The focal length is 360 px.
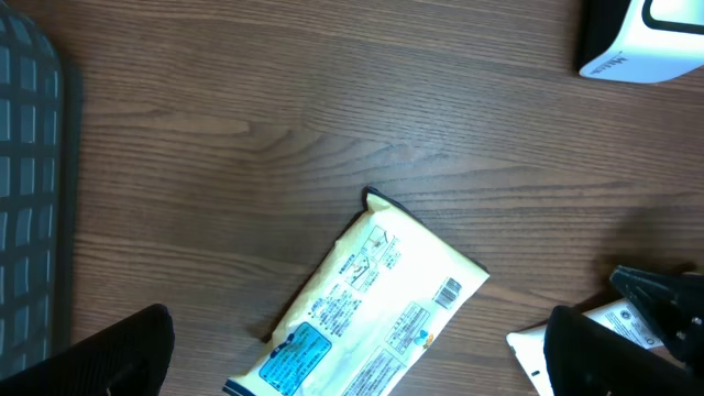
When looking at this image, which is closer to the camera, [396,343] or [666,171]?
[396,343]

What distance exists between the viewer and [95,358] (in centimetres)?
6.6

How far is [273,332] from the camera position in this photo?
1.056 ft

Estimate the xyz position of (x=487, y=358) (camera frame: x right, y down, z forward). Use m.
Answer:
(0.136, 0.160, 0.359)

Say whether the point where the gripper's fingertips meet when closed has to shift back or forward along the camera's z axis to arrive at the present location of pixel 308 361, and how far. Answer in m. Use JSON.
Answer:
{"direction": "forward", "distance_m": 0.207}

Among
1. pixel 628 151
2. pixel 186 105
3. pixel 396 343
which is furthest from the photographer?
pixel 628 151

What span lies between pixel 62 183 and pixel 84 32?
0.137 metres

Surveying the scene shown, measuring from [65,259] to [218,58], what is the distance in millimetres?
227

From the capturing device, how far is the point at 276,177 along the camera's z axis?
0.335 metres

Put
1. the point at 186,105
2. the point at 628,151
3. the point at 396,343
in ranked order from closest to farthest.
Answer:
the point at 396,343
the point at 186,105
the point at 628,151

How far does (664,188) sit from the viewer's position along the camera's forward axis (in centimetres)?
35.6

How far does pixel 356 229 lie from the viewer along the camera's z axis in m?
0.323

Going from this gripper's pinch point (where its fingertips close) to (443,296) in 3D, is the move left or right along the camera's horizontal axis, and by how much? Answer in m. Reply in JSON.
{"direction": "right", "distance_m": 0.079}

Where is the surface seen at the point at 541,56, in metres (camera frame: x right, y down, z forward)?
(0.181, -0.137, 0.340)

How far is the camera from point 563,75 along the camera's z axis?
342 millimetres

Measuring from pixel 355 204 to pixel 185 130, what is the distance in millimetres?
171

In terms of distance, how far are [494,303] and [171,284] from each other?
0.315 metres

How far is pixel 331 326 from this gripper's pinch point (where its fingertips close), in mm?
236

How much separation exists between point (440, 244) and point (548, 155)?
0.468 ft

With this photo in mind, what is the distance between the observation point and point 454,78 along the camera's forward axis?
1.106ft

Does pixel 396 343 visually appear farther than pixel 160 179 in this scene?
No

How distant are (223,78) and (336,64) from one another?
4.08 inches

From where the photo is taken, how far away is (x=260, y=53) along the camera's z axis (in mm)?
326

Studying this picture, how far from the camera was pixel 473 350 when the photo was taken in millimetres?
357

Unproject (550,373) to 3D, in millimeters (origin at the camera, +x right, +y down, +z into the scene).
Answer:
(51, 45, 91)

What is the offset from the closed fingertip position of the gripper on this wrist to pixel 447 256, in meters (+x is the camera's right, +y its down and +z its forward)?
(0.084, 0.017, 0.221)
